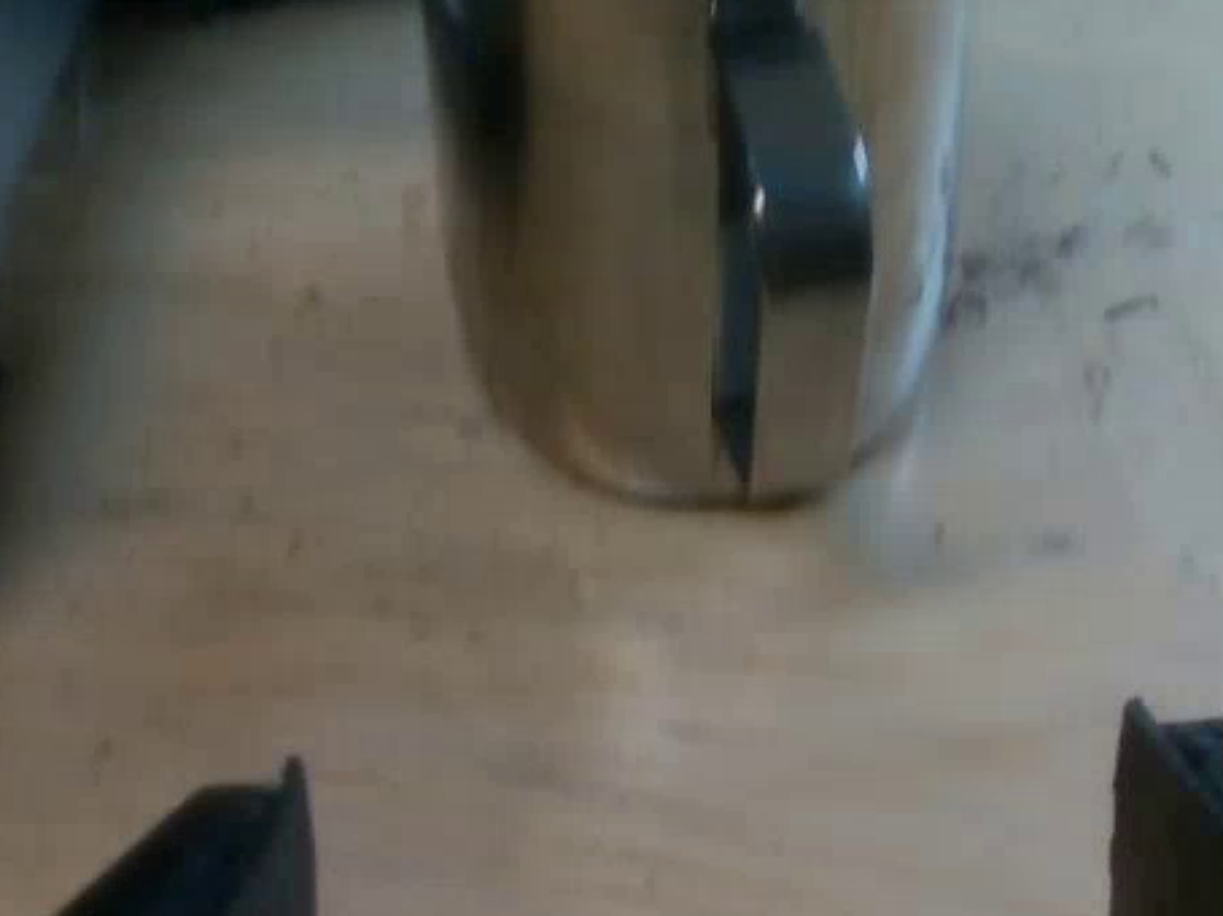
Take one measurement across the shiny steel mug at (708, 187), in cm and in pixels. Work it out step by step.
Real size ≈ 7.2 cm
Opposite edges: (445, 187), (954, 187)
Size in the image = 954 - 445 = 509 px
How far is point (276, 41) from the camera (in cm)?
32.6
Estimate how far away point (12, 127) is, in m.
0.272
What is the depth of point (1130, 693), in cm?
23.4
